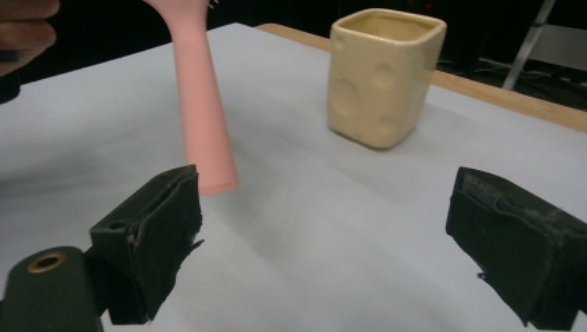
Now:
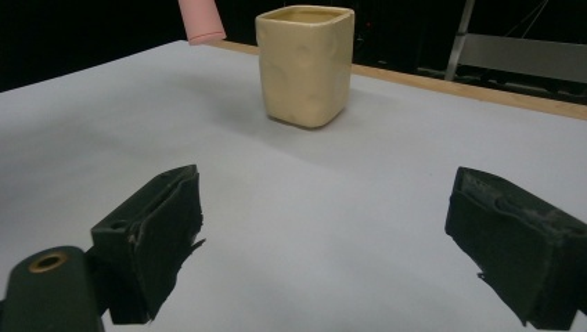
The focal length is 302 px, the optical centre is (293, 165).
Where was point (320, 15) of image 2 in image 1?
[402, 23]
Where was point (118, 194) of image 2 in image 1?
hidden
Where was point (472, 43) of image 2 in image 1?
[550, 36]
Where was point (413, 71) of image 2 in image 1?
[473, 62]
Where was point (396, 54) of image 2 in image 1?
[456, 42]
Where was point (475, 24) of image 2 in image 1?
[557, 13]
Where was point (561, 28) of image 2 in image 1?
out of view
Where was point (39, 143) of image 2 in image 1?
[101, 134]
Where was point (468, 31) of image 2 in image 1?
[547, 21]
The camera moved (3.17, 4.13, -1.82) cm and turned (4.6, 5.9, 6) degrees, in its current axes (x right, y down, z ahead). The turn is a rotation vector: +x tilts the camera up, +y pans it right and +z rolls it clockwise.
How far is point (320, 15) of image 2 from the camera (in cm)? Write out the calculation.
In image 1: (402, 23)
Lens distortion: small
Corrected for the turn = (402, 23) rotated by (-4.6, -5.9, -6) degrees = (352, 47)
Disparity in x = 352 − 320 = 32 px
Pixels from centre = 352 − 293 = 59 px
Depth = (focal length × move right − pixels from centre × move ahead) / disparity = (302 × 3.17 − 59 × (-1.82)) / 32 = (957.34 − (-107.38)) / 32 = 1064.72 / 32 = 33.3 cm
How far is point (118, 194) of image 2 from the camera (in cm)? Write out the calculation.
In image 1: hidden, so can't triangulate
Depth by eye ≈ 26.2 cm
